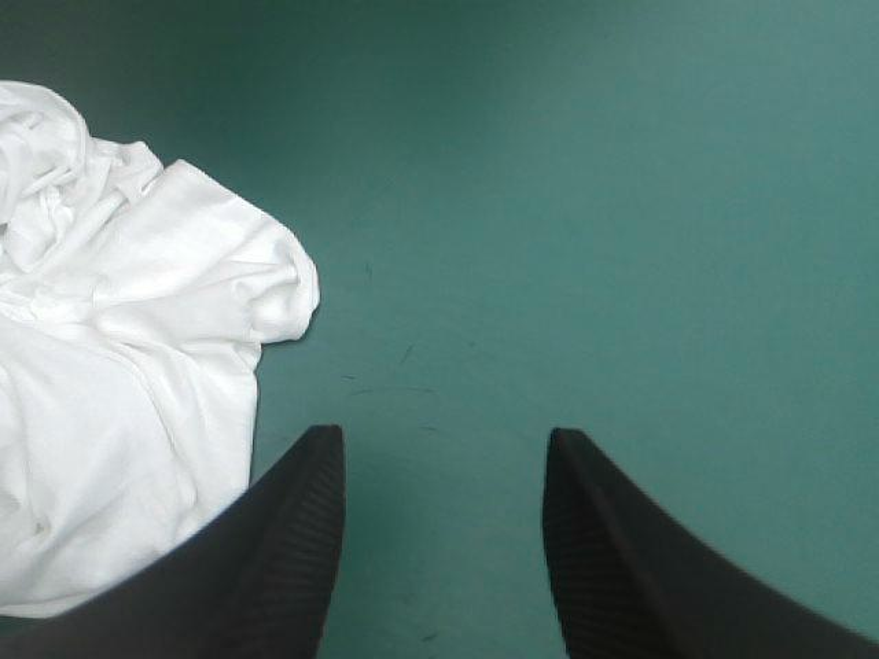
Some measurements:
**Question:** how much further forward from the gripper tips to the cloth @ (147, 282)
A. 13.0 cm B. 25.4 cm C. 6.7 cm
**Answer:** B

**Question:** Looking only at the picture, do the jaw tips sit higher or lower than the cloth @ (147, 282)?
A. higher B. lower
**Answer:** B

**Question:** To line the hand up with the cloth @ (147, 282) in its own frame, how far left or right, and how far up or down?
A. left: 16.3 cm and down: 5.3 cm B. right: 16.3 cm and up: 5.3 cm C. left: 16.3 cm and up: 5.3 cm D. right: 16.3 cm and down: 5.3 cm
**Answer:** A

